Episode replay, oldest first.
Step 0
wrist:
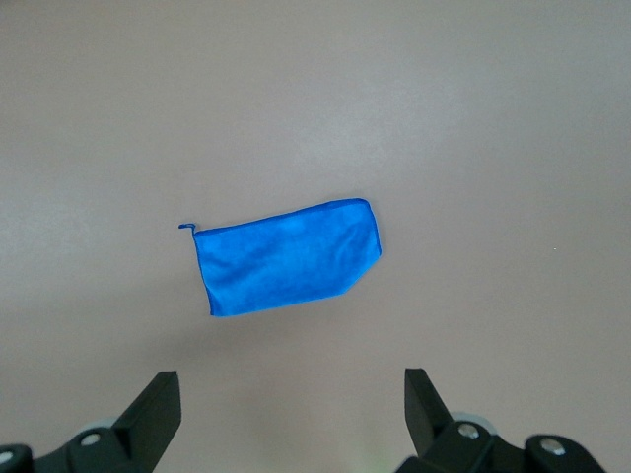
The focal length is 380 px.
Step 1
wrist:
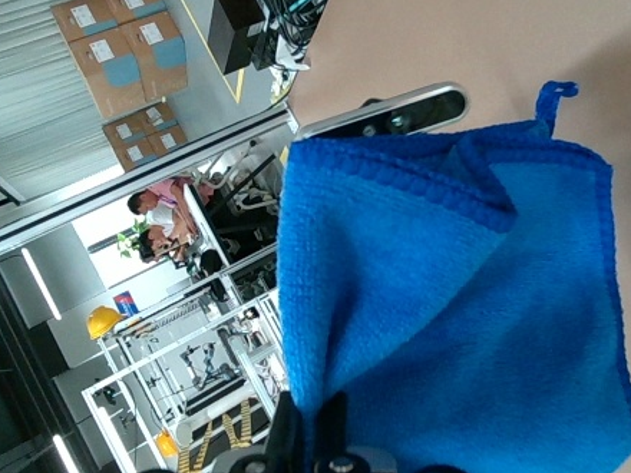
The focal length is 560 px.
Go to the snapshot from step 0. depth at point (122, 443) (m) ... 0.11
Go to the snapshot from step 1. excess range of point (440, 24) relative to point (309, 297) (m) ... 0.53
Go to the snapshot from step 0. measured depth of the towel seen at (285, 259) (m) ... 0.63
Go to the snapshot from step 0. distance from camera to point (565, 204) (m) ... 0.61
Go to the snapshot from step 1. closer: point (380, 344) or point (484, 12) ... point (380, 344)
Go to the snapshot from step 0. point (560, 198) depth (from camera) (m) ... 0.61
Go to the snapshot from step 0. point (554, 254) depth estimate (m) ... 0.62
